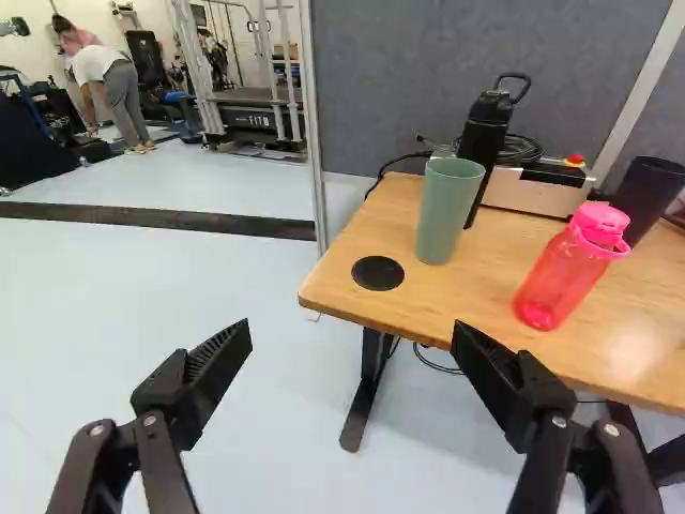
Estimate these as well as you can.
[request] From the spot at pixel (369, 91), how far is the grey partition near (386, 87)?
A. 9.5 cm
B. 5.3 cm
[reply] B.
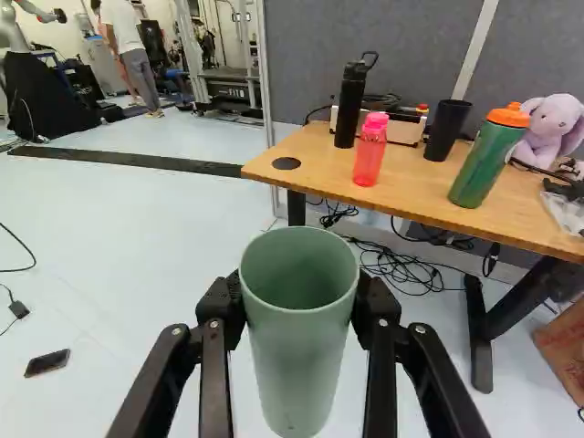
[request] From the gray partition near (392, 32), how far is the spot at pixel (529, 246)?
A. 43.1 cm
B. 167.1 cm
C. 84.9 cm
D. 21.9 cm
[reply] C.
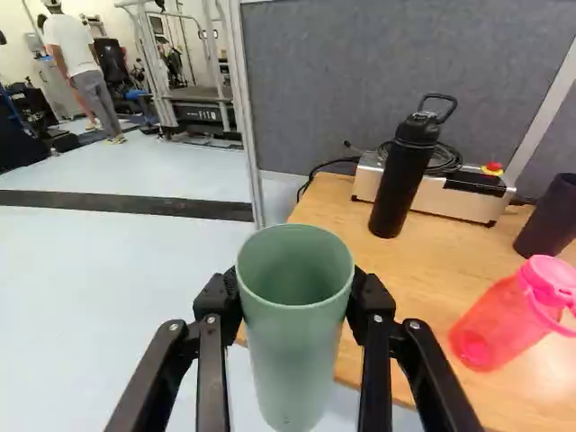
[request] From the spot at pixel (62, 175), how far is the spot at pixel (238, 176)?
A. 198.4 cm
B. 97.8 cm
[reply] A.
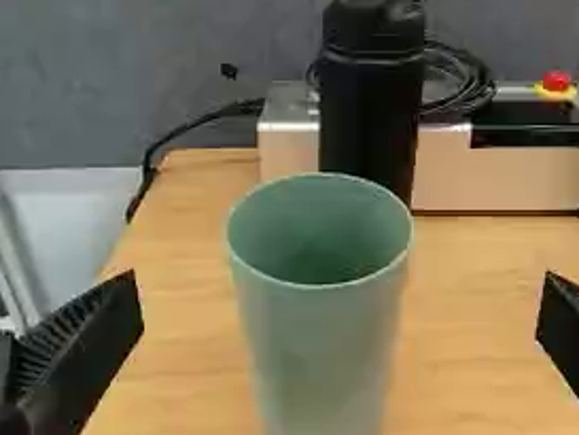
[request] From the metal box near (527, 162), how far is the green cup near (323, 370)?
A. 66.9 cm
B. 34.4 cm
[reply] B.
